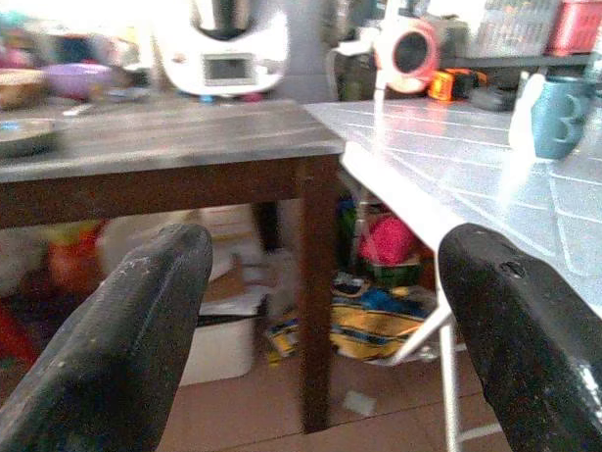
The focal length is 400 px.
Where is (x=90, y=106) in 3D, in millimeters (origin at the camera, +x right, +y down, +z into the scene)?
(-454, -258, 850)

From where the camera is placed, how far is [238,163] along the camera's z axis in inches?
23.15

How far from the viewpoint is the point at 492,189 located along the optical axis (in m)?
0.412

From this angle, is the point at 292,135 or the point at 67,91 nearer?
the point at 292,135

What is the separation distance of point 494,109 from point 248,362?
34.12 inches

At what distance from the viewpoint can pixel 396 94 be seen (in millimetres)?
927

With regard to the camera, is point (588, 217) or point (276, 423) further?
point (276, 423)

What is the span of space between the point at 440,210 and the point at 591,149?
12.93 inches

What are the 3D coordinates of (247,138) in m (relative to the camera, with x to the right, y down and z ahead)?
(-0.082, -0.133, 0.605)

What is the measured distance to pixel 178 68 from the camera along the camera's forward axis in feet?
2.887

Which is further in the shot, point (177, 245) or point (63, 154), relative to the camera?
point (63, 154)

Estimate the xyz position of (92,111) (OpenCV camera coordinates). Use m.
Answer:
(-0.435, -0.239, 0.823)

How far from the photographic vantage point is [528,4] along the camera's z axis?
0.892 m

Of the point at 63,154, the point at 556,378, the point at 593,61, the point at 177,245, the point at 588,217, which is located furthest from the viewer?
the point at 593,61

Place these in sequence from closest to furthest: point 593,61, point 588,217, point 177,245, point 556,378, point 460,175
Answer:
point 556,378, point 177,245, point 588,217, point 460,175, point 593,61

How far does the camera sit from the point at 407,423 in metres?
0.978

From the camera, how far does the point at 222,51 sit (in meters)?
0.901

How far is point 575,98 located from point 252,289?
2.580 feet

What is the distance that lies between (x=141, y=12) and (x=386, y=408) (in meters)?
1.209

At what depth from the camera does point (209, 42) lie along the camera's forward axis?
90.4 cm

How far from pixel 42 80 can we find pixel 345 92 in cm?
76.1

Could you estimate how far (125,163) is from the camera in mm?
528

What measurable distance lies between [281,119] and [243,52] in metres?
0.284
